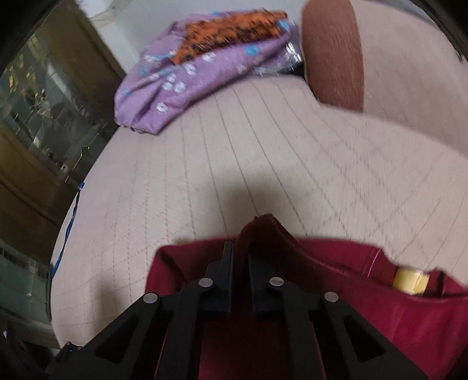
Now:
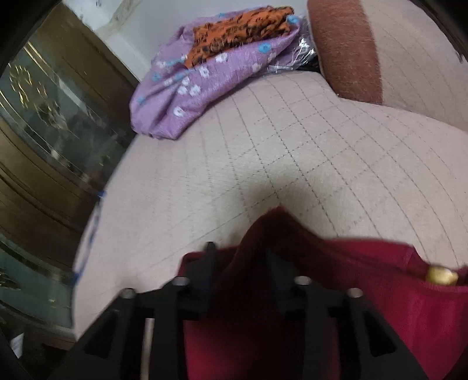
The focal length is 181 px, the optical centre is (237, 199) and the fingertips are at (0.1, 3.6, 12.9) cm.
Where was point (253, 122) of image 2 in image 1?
[233, 122]
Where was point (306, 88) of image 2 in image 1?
[288, 93]
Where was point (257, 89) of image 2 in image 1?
[240, 90]
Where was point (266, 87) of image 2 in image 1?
[249, 89]
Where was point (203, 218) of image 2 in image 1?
[178, 212]
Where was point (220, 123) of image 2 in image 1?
[201, 121]
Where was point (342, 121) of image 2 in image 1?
[319, 126]
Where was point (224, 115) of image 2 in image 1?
[205, 114]
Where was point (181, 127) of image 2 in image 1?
[162, 122]
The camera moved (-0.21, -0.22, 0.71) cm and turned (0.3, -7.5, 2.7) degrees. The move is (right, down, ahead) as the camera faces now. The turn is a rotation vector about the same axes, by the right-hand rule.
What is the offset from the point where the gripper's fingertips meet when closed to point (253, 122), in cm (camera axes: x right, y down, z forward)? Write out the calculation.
Same point in image 1: (233, 122)
Lens distortion: small
Without the rotation = (233, 122) rotated by (-0.3, 7.5, -2.7) degrees = (253, 122)
Disparity in x = 253 - 253 = 0 px, too small to triangulate
Estimated depth ≈ 23.2 cm
Right of the camera ≈ 2.3 cm
Down from the camera ≈ -10.7 cm
Offset = (right, down, depth) - fingertips = (2.3, -10.7, 23.2) - (0.1, 3.6, 12.9) = (2.2, -14.3, 10.3) cm
Is that point where the fingertips would close? no
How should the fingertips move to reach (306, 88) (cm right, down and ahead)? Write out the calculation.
Same point in image 1: (288, 93)
Lens distortion: too large to triangulate
Estimated depth ≈ 23.0 cm
Right of the camera ≈ 11.0 cm
Down from the camera ≈ -17.6 cm
Offset = (right, down, depth) - fingertips = (11.0, -17.6, 23.0) - (0.1, 3.6, 12.9) = (10.9, -21.2, 10.1) cm
Is that point where the fingertips would close? no
